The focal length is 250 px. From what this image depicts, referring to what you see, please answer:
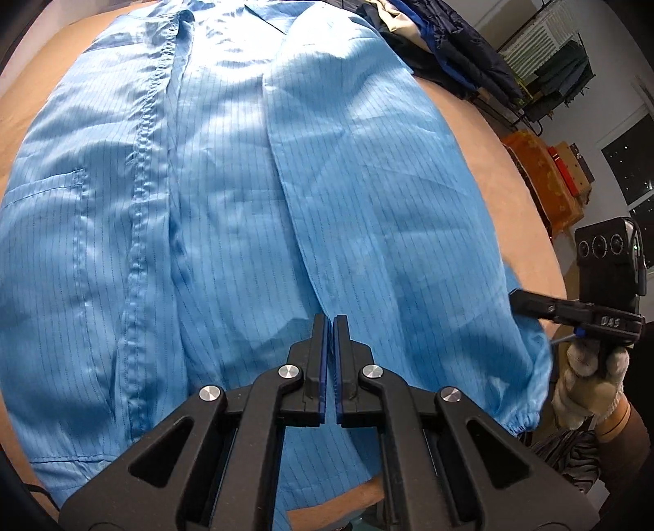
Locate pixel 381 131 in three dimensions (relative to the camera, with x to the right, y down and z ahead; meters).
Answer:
(0.041, -0.098, 0.172)

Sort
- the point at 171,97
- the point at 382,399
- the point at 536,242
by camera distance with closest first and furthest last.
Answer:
the point at 382,399, the point at 171,97, the point at 536,242

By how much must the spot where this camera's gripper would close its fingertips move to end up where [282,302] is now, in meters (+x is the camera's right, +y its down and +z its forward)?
(-0.024, -0.013, 0.000)

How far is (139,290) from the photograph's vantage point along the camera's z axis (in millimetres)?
102

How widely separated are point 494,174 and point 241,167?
0.38 meters

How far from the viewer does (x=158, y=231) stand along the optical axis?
114 millimetres

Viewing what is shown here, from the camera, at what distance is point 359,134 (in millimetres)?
171

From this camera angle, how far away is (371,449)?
0.11 metres

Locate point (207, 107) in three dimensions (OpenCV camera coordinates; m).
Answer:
(-0.089, -0.114, 0.147)

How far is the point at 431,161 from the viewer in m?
0.17

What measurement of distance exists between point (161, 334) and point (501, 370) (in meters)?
0.21

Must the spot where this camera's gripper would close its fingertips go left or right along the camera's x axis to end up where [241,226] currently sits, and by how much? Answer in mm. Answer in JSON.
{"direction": "left", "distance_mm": 48}

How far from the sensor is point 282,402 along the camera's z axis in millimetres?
68

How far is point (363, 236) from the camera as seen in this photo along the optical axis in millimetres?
147

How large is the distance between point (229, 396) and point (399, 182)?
0.15m

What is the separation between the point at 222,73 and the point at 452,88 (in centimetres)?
44.3

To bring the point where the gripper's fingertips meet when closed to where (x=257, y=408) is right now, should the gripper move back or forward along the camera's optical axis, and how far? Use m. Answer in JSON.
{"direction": "back", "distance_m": 0.071}

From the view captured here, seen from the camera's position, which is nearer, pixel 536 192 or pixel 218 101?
pixel 218 101

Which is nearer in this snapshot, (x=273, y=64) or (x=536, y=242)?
(x=273, y=64)

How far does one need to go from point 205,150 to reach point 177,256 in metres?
0.07

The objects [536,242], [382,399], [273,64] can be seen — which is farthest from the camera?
[536,242]

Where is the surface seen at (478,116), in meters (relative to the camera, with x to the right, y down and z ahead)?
(0.337, -0.322, 0.422)

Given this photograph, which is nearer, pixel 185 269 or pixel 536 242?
pixel 185 269

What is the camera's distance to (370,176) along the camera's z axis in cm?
16.0

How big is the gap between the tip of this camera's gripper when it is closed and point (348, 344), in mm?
37

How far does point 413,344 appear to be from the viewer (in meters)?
0.14

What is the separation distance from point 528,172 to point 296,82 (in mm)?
1751
